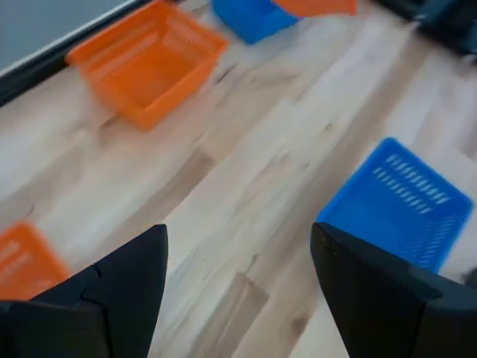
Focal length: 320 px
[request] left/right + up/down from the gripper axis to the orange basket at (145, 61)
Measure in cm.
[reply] To center the orange basket at (145, 61) on the tool axis, the gripper moves 9.4 cm left and 6.1 cm up.
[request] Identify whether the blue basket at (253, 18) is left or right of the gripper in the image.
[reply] To bring the tool in line with the blue basket at (253, 18), nudge it right.
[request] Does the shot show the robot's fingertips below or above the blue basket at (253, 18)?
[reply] The robot's fingertips appear below the blue basket at (253, 18) in the shot.
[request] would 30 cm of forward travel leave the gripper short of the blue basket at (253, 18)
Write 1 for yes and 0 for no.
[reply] 1
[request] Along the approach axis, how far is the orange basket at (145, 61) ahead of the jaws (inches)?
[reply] The orange basket at (145, 61) lies ahead of the gripper tips, along the gripper axis, by 13.6 in.
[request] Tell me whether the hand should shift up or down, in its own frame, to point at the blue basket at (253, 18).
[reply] In the gripper's frame, pointing straight at the blue basket at (253, 18) requires the gripper to move up.
